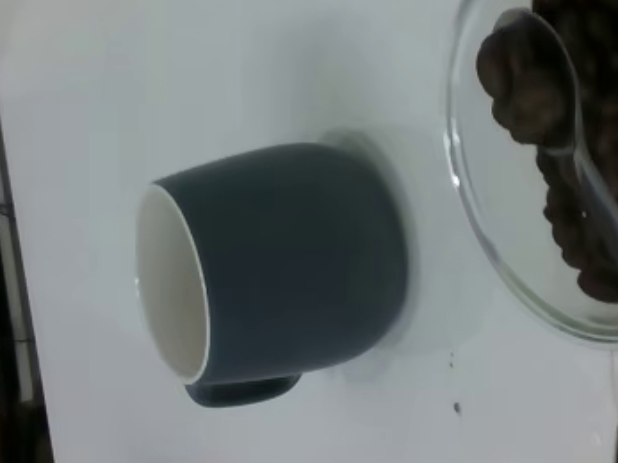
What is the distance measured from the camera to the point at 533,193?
0.862ft

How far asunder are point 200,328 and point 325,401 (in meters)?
0.12

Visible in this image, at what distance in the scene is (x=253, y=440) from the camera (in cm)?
60.5

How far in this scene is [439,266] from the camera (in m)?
0.41

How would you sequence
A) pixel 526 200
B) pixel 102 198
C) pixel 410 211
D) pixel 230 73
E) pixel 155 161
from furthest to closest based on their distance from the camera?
pixel 102 198 > pixel 155 161 > pixel 230 73 > pixel 410 211 > pixel 526 200

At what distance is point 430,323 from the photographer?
1.403 feet

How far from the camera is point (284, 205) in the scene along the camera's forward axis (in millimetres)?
406

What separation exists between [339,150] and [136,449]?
0.42 metres

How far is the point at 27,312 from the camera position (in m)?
1.47

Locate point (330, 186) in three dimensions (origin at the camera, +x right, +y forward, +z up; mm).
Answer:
(8, 419, 18)

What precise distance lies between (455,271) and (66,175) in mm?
492

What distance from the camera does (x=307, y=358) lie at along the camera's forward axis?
42.5 centimetres

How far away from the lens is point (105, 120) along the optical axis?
727 mm

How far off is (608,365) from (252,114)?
24.6 centimetres

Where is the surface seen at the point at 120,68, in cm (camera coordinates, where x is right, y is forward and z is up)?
(-12.0, 68.4, 10.3)

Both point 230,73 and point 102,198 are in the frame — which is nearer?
point 230,73

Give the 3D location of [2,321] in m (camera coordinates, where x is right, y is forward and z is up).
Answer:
(-0.409, 1.458, -0.120)

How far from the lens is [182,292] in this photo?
1.422 feet

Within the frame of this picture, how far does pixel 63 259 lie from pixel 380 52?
1.715ft

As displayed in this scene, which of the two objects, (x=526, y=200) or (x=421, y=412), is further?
(x=421, y=412)

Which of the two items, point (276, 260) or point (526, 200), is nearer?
point (526, 200)

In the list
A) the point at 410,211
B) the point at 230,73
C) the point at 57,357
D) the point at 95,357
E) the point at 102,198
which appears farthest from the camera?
the point at 57,357

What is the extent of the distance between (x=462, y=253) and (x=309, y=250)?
0.06m
